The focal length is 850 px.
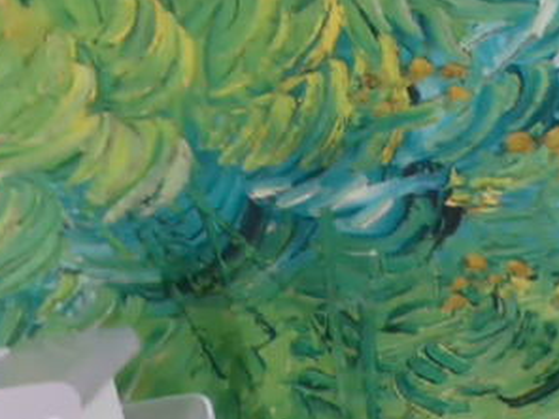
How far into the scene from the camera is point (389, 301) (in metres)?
0.439

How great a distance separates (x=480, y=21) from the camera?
0.423m

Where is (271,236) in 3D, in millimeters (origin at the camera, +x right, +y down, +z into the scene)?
(-4, 14, 438)

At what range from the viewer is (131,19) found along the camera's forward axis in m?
0.432

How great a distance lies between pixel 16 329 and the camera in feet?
1.474

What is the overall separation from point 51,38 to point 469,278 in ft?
0.786

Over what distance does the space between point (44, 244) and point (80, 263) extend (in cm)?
2.0

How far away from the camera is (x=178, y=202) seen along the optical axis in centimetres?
43.8

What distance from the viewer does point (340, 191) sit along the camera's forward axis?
0.435 metres

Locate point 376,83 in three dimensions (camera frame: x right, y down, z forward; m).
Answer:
(0.049, -0.063, 0.429)

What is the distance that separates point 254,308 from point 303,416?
63 mm

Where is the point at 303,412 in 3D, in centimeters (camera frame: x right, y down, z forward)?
(1.2, 10.6, 44.5)

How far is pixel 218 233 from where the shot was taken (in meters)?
0.434

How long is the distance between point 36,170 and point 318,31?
0.156 meters

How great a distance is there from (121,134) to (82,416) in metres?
0.186

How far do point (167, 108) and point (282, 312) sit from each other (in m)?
0.118

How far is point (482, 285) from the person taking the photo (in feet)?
1.424

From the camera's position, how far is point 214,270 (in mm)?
437
